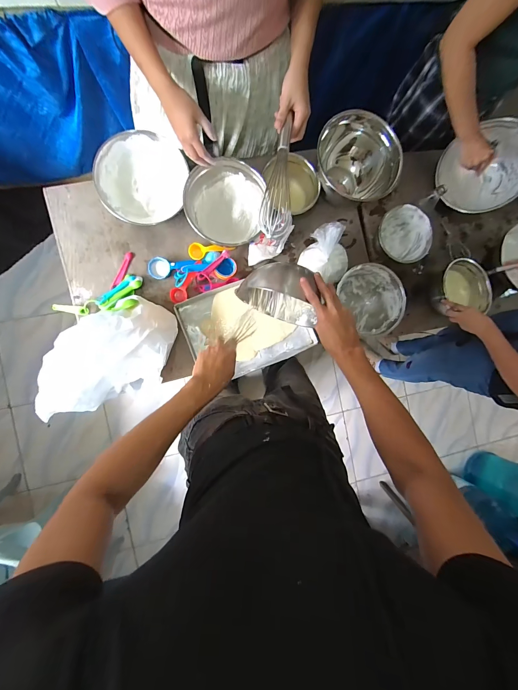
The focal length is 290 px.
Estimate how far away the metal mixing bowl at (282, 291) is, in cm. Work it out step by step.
Opposite edges: (235, 293), (319, 293)
Physical size ≈ 20.5 cm
Size in pixels = 319 - 235 = 84 px
Depth = focal length · physical size / size in pixels = 290 · 20.5 / 84 = 70.8 cm
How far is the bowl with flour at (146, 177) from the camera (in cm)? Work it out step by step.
Opposite edges: (92, 174), (188, 174)
Physical size ≈ 26.4 cm
Size in pixels = 188 - 92 = 96 px
Depth = focal length · physical size / size in pixels = 290 · 26.4 / 96 = 79.8 cm
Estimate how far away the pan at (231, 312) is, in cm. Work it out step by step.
Opposite edges: (174, 308), (317, 341)
Physical size ≈ 45.4 cm
Size in pixels = √((317 - 174)² + (341 - 308)²) = 147 px
Depth = focal length · physical size / size in pixels = 290 · 45.4 / 147 = 89.6 cm
